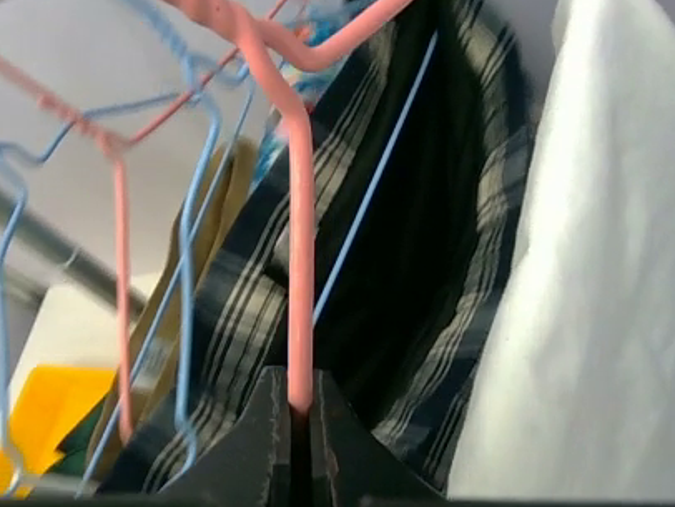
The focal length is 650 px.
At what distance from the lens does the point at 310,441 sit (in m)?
0.097

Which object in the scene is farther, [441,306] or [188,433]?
[441,306]

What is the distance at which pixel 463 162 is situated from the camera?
0.384m

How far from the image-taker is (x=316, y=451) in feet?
0.301

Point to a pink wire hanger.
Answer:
(298, 255)

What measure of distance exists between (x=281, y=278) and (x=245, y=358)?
45 millimetres

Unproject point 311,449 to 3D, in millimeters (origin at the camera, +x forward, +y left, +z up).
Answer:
(93, 4, -29)

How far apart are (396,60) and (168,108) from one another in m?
0.298

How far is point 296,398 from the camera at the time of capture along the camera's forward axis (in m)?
0.116

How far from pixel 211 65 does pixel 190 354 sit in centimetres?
34.3

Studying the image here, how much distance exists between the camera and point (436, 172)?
39.2 cm

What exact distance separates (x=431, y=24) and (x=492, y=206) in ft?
0.385

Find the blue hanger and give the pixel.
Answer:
(187, 238)

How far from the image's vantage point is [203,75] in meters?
0.576

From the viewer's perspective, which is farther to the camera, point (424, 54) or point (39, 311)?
point (39, 311)

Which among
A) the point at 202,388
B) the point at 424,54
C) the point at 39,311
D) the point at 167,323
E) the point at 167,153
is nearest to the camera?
the point at 202,388

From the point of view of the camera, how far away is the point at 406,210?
382 mm

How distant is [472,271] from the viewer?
34.0 cm

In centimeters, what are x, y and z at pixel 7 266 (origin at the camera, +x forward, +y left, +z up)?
(100.6, 52.3, -2.1)
